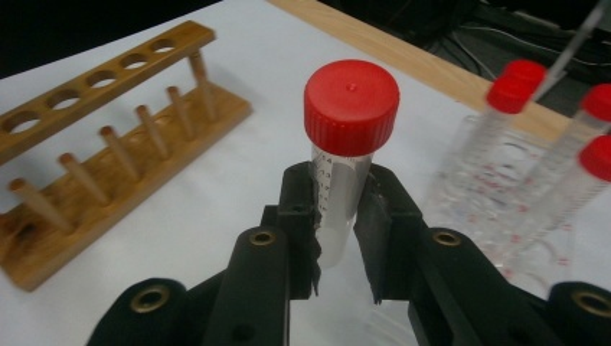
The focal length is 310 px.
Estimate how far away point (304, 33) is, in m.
0.451
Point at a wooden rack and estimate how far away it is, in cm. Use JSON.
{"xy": [67, 212], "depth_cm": 24.8}
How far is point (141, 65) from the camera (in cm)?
27.1
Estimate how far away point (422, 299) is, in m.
0.073
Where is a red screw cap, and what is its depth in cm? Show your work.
Position in the image: (594, 154)
Opposite edges: (595, 139), (595, 175)
Span in the image = 175 - 139 = 36 px
True span ≈ 1.7 cm
Depth = focal length × true span / span in the image = 310 × 1.7 / 36 = 14.6 cm
